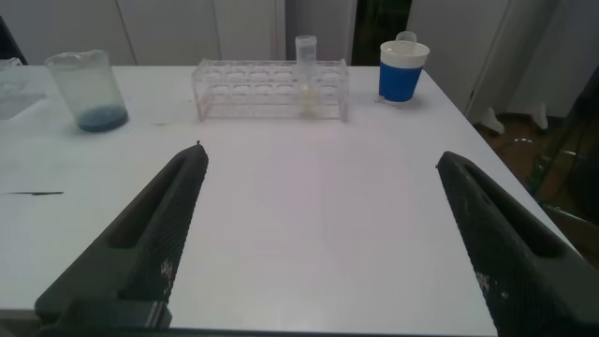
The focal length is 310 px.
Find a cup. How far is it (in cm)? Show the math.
Position in the image: (404, 52)
Edges: (385, 100), (411, 32)
Size in pixels = sqrt((411 - 385)^2 + (100 - 32)^2) = 73 px
Physical size: about 11.7 cm
Distance = focal length * physical size / size in pixels = 310 * 11.7 / 73 = 49.7 cm
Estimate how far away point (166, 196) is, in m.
0.088
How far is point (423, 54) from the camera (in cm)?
47.9
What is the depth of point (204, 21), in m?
1.297
